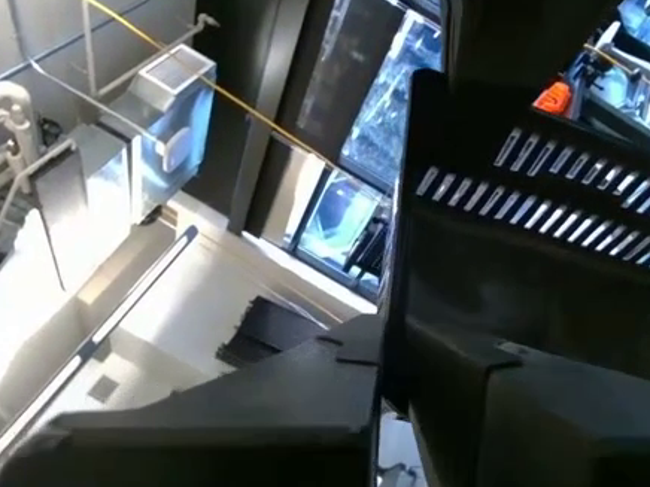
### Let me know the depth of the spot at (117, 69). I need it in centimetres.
273.7 centimetres

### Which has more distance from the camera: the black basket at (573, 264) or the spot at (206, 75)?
the spot at (206, 75)

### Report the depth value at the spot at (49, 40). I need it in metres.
2.279 metres

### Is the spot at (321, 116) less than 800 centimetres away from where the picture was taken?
yes

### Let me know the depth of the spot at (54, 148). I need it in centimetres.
234.8 centimetres

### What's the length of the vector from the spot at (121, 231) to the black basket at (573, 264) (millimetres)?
3240 millimetres

